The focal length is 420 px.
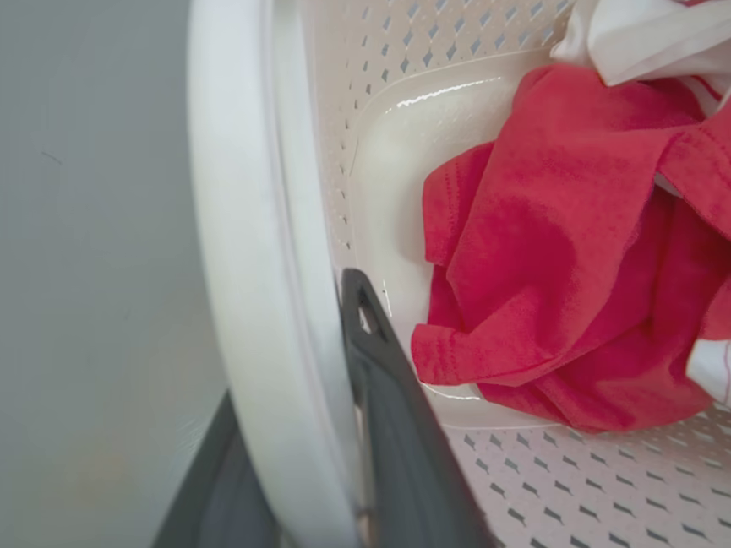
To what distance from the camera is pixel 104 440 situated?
230mm

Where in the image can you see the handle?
[252,306]

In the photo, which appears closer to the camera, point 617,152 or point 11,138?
point 617,152

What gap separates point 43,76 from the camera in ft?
0.671

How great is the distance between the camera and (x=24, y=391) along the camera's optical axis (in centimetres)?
21.8

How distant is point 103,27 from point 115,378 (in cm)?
20.5

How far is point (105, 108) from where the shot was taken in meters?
0.212

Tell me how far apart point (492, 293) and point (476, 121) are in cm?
8.2

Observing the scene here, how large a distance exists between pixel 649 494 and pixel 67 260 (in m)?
0.290

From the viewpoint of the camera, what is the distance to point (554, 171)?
15.5 cm

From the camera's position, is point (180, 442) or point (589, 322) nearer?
point (589, 322)

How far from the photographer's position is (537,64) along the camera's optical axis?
0.631 ft

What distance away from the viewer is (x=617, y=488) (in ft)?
0.517

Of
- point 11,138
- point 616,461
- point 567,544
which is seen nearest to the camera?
point 567,544

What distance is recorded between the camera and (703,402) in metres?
0.162

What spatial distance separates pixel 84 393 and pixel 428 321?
20.3 centimetres

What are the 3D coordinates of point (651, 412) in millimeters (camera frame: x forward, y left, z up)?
(170, -109, -53)

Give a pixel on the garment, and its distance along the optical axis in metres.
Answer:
(556, 248), 0.155 metres

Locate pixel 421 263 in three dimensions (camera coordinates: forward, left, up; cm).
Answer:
(19.9, -2.5, 0.6)
